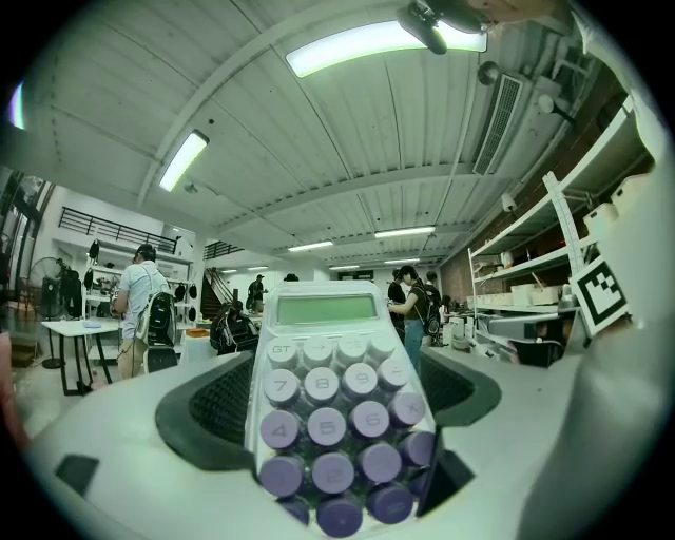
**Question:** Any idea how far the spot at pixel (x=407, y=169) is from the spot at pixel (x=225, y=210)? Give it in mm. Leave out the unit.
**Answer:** 3378

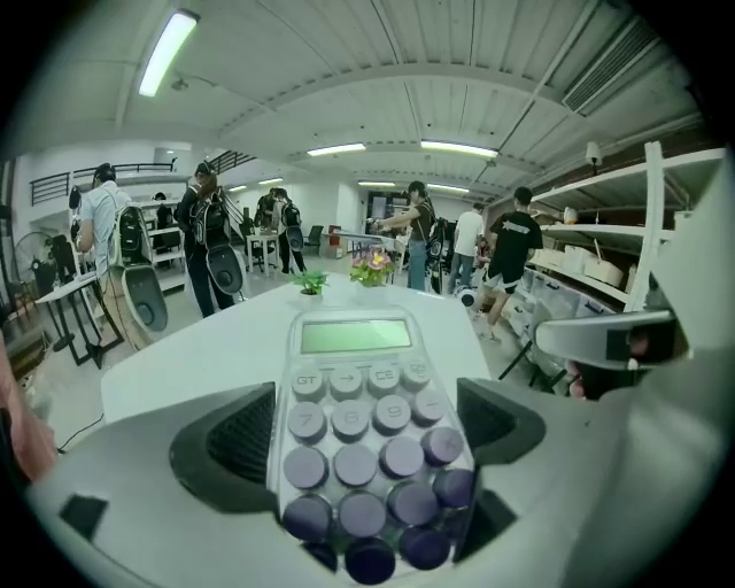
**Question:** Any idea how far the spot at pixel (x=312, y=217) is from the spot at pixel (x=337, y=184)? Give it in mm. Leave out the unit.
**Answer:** 1298

